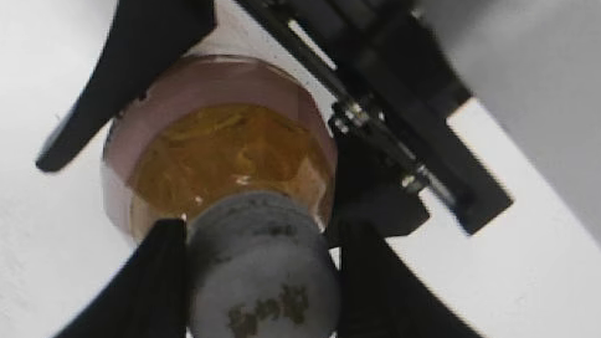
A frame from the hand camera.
How far does the cap near (262, 298) sit from the gripper fingertips (mm)?
approx. 16 millimeters

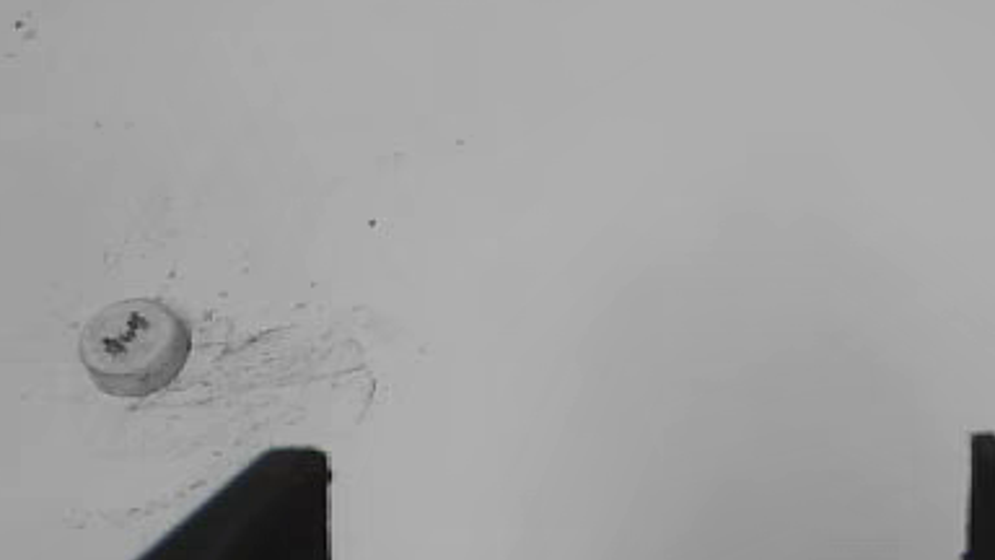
How far does the cap near (136, 343) sit from the gripper fingertips (mm)?
approx. 306 millimeters

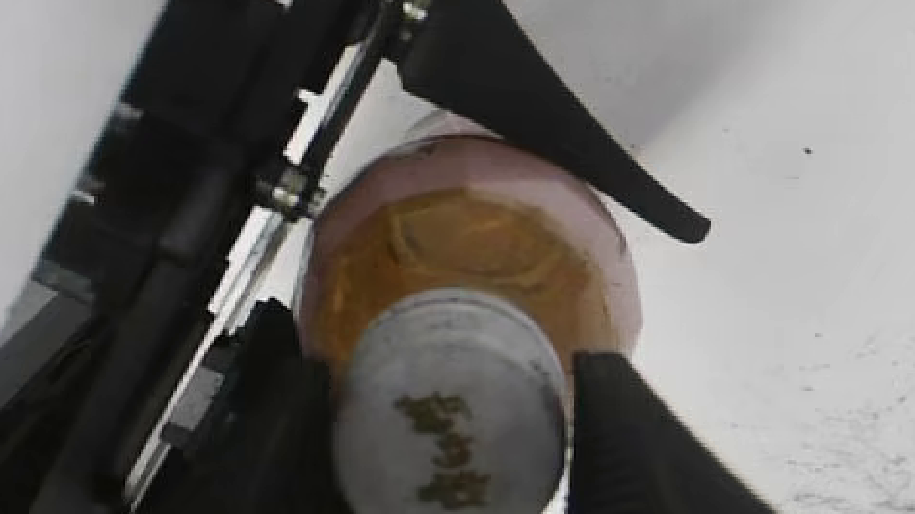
How far does the cap near (447, 422) sit from the gripper fingertips (mm)?
approx. 11 millimeters

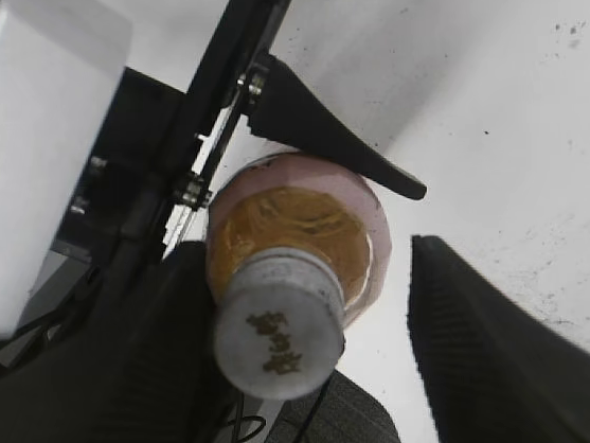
How far does the cap near (278, 332) sit from the gripper fingertips (mm)?
approx. 15 millimeters

